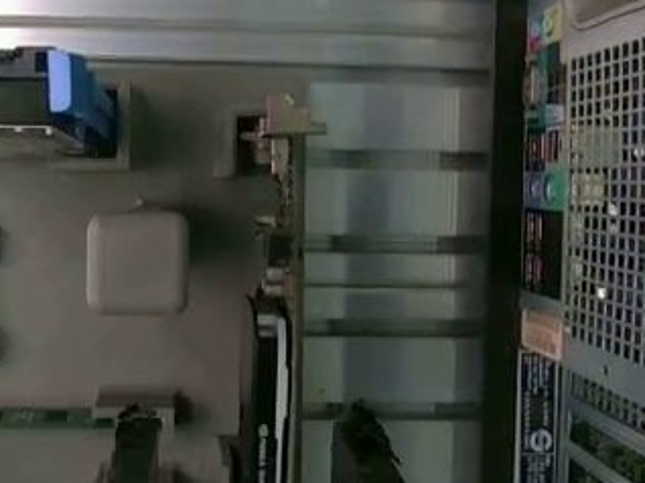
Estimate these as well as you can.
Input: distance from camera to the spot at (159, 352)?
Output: About 0.37 metres
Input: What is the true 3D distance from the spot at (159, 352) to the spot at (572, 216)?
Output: About 0.19 metres
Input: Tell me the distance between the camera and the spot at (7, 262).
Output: About 0.35 metres
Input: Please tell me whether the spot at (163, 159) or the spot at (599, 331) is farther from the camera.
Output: The spot at (163, 159)
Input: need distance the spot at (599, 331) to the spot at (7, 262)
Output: About 0.25 metres
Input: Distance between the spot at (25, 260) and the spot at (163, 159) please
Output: About 0.08 metres
